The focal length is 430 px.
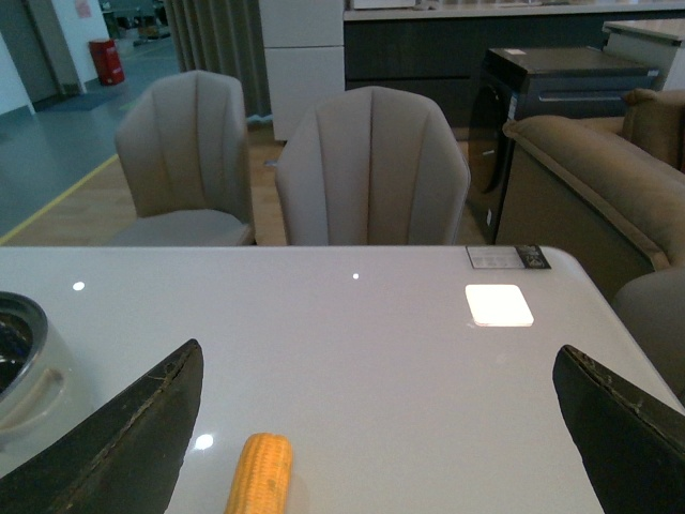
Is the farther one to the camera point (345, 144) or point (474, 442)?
point (345, 144)

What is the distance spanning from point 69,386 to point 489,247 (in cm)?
69.3

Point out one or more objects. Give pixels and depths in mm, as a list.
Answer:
- corn [260,475]: 374 mm

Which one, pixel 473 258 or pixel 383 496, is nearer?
pixel 383 496

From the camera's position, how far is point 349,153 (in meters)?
1.043

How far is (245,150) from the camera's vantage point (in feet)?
4.327

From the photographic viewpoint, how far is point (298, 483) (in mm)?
414

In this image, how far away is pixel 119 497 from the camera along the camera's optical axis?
0.227ft

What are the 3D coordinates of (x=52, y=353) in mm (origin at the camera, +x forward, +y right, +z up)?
(407, -280, -89)

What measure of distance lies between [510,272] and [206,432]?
1.810 ft

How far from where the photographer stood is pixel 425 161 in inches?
40.71

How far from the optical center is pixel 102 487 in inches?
2.55

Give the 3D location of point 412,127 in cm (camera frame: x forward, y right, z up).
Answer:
(102.3, 16.8, 32.2)

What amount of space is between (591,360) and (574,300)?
0.670 metres

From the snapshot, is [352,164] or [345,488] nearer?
[345,488]

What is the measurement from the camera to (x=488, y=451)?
1.510 feet

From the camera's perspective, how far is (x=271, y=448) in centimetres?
40.1

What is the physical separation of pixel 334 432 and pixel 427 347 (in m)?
0.191
